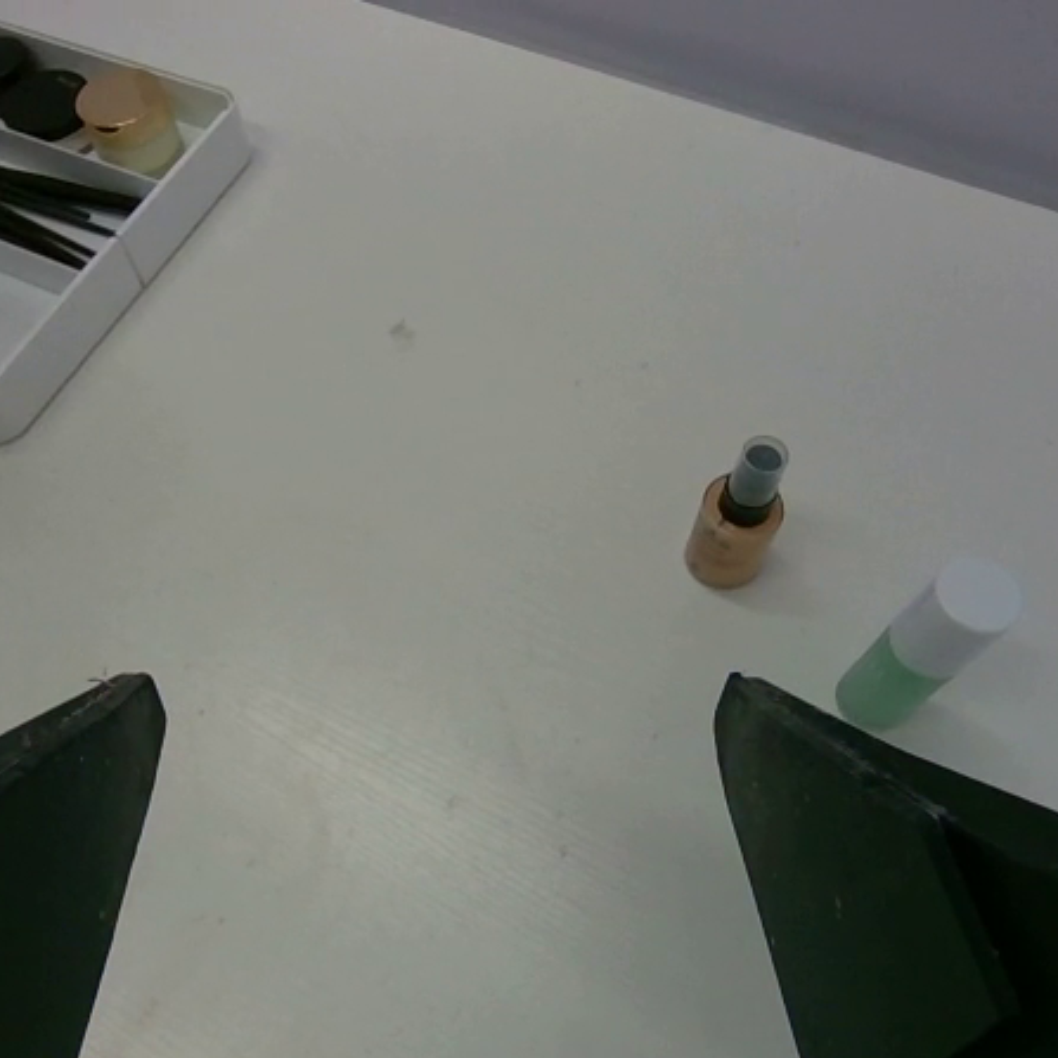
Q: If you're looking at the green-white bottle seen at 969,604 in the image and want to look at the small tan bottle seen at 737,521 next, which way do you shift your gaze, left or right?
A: Left.
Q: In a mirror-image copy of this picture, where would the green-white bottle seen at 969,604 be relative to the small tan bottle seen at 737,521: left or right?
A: Left.
